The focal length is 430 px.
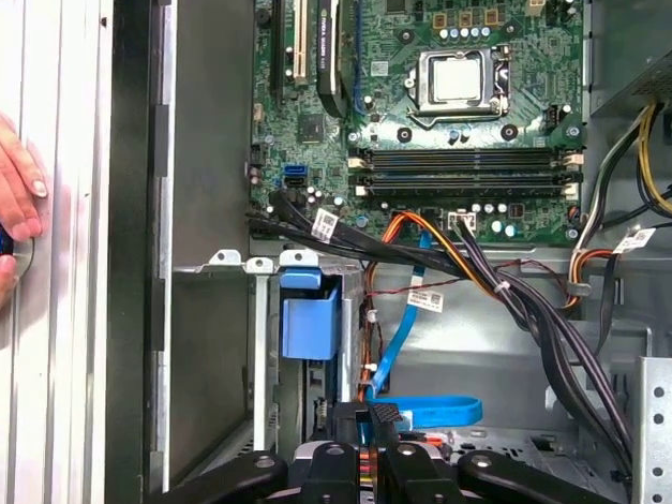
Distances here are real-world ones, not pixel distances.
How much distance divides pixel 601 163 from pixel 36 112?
1.607 ft

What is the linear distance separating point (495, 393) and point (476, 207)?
0.474 feet

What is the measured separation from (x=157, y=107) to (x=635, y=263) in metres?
0.250

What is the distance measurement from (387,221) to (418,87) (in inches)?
4.05

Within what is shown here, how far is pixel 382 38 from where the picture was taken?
33.0cm

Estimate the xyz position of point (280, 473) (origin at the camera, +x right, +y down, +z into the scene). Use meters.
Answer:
(-0.013, 0.053, 0.100)

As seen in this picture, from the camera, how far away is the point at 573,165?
0.304 metres

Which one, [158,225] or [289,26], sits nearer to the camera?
[158,225]

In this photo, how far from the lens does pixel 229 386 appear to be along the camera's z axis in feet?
1.001

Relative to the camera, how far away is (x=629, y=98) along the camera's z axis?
27.5 cm

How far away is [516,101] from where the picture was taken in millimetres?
312

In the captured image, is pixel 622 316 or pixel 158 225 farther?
pixel 622 316

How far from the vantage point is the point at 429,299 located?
27.6 cm

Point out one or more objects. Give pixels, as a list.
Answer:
- blue data cable (424, 406)

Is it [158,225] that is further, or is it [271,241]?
[271,241]

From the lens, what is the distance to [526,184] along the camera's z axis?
0.298m

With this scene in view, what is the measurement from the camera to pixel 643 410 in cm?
16.0

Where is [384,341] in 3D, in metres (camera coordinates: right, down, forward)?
(0.037, 0.069, 0.327)
